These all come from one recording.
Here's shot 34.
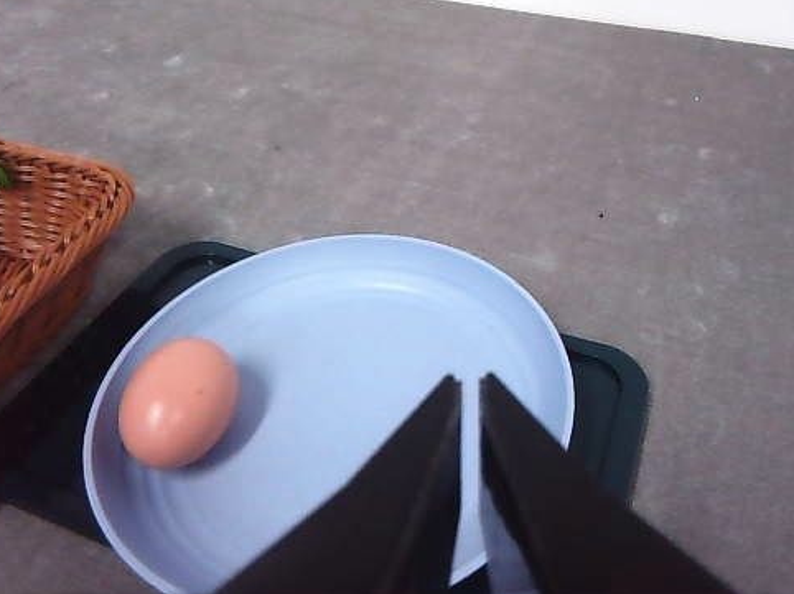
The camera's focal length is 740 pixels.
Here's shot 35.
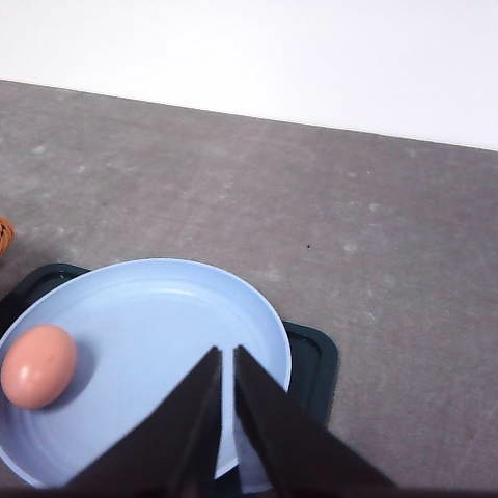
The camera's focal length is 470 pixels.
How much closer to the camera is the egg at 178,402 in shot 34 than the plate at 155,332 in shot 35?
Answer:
6.9cm
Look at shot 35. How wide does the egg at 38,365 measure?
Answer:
4.3cm
